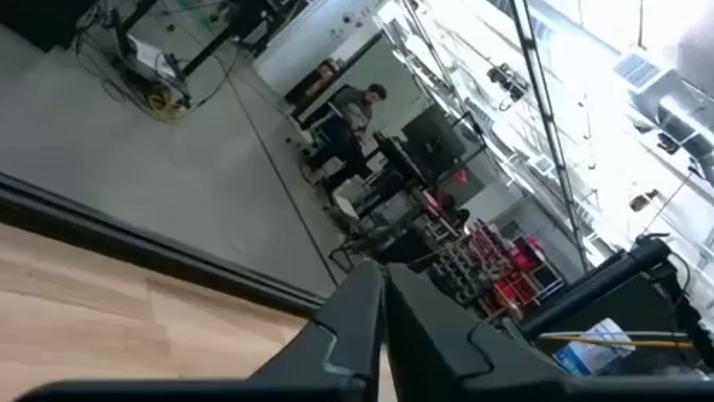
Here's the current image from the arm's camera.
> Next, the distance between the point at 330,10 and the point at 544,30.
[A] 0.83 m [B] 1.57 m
B
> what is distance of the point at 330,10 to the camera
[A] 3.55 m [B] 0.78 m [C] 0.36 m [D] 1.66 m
A
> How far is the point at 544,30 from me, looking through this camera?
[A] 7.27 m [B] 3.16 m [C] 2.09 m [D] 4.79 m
B
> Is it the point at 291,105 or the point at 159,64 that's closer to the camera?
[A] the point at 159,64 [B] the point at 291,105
A
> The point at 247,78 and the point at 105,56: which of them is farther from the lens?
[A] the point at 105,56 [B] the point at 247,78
B
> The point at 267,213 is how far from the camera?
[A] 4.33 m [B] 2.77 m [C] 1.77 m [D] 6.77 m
B
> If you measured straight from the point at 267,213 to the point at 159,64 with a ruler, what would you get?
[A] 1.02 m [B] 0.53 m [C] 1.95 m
A
